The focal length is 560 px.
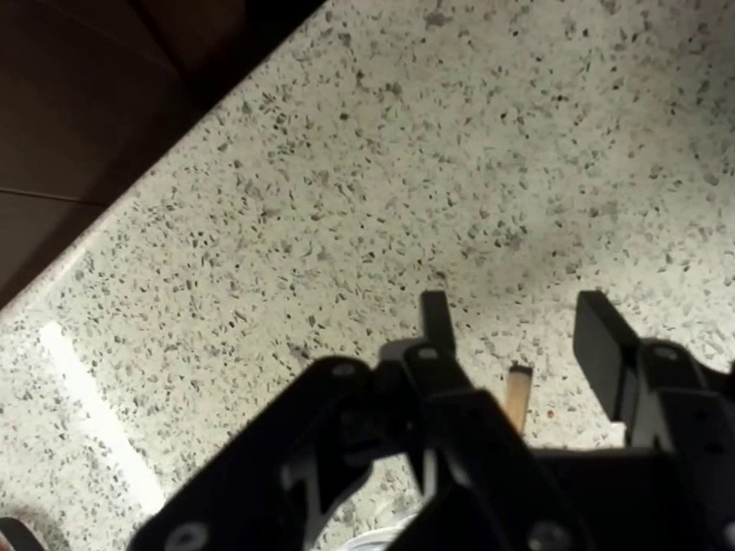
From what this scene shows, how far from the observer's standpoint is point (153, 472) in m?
0.288

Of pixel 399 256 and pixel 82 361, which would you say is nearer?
pixel 399 256

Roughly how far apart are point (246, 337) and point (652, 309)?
179 millimetres

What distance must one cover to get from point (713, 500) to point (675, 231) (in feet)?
0.543

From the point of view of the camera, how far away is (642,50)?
0.702ft

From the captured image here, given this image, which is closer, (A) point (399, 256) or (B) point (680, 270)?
(B) point (680, 270)

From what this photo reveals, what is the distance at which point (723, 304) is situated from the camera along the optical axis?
0.206 meters

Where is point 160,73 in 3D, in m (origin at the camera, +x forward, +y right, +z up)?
(1.115, -0.394, 0.387)

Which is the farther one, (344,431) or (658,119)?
(658,119)

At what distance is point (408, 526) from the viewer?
0.083 meters

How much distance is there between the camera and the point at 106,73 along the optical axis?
2.950 feet

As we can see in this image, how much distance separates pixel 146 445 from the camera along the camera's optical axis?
0.948 ft

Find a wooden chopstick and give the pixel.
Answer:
[518, 397]

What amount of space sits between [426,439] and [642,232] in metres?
0.154

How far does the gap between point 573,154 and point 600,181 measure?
0.052 feet

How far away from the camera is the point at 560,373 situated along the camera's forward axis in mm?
225

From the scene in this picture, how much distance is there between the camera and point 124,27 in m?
1.127

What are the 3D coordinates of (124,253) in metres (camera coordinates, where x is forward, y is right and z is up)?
(0.292, -0.121, 0.011)
